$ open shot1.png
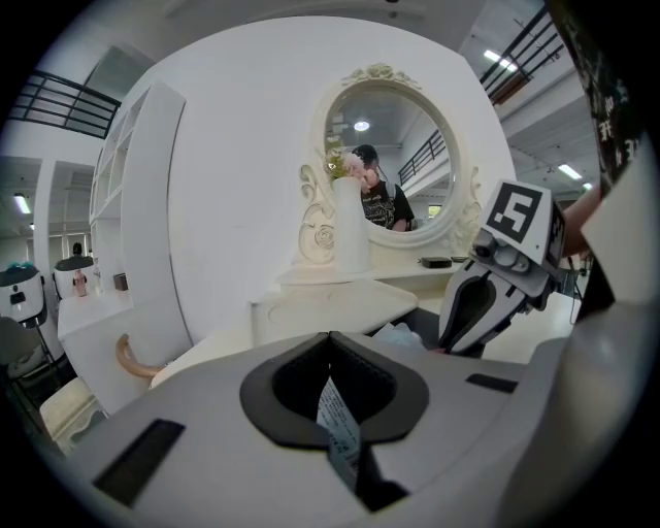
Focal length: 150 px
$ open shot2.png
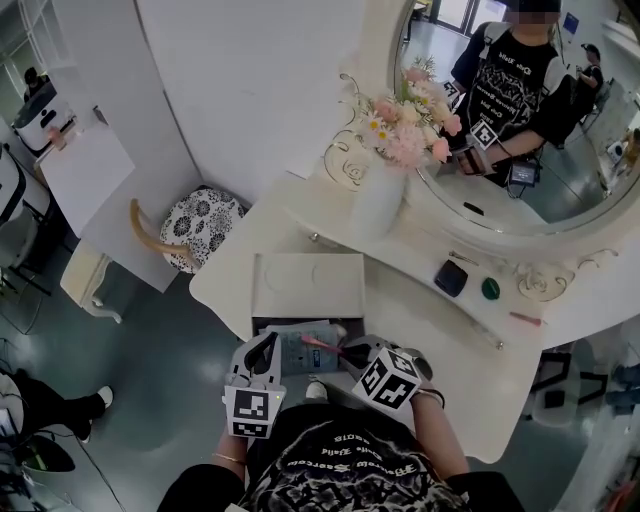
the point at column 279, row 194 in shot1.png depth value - 474mm
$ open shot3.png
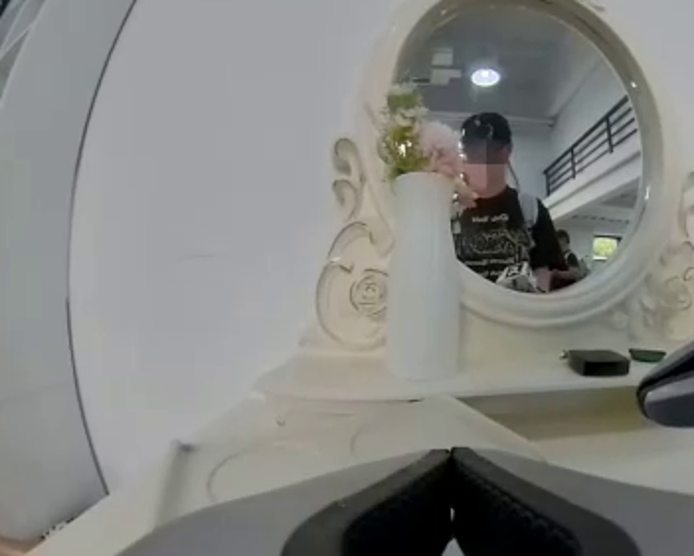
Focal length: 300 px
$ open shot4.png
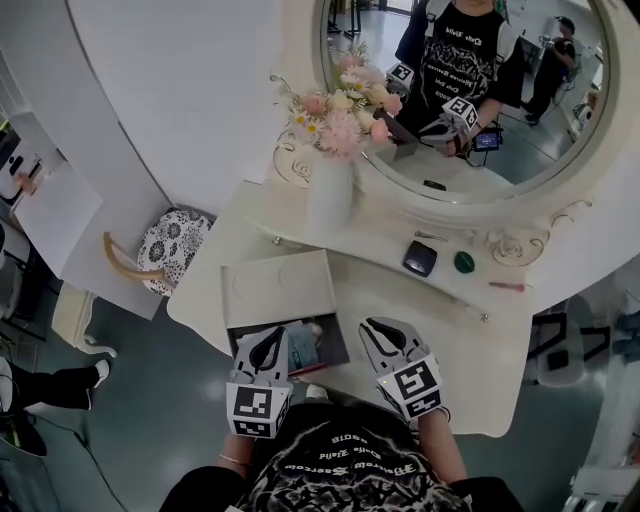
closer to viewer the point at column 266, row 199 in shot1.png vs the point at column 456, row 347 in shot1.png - The point at column 456, row 347 in shot1.png
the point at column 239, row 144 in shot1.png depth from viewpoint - 465mm
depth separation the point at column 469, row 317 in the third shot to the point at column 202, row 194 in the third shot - 153mm
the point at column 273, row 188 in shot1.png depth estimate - 474mm
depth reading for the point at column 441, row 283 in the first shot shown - 428mm
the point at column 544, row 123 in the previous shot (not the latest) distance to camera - 394mm
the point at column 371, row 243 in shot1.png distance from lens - 457mm
